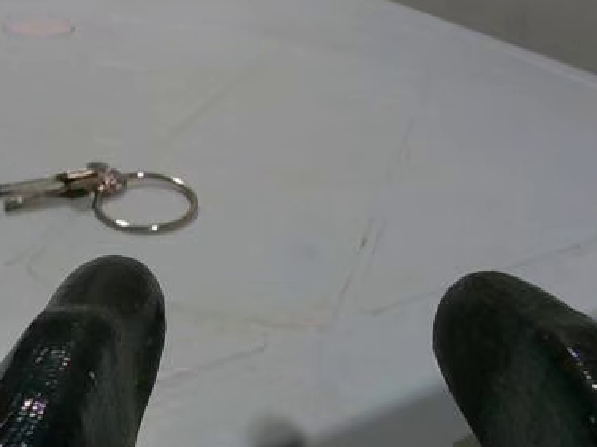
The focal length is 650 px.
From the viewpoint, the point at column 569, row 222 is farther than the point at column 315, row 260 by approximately 5.8 cm.
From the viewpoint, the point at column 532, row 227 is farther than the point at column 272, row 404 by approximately 11.5 cm.
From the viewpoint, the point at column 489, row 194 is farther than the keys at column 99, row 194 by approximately 6.2 cm.
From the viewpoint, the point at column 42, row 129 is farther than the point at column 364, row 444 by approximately 12.0 cm.
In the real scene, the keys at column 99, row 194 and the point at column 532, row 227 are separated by 19.1 cm, point to point.
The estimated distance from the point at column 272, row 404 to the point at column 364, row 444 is 3.2 cm.
